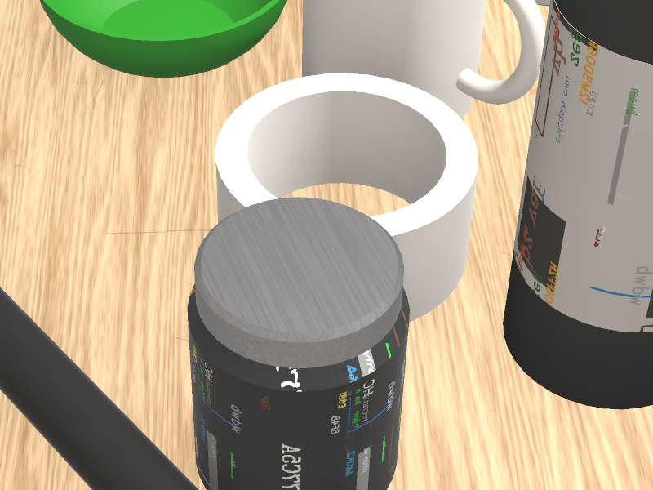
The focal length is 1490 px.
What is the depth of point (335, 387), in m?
0.442
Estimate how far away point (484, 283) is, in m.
0.584
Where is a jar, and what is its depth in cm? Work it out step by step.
Location: (297, 349)
Edge pixels: (189, 343), (406, 343)
Size in pixels = 406 − 189 = 217 px
Actual size ≈ 6.7 cm
Distance from the camera = focal length × actual size ÷ size in pixels = 1490 × 6.7 ÷ 217 = 46.0 cm
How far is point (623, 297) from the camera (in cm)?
50.1
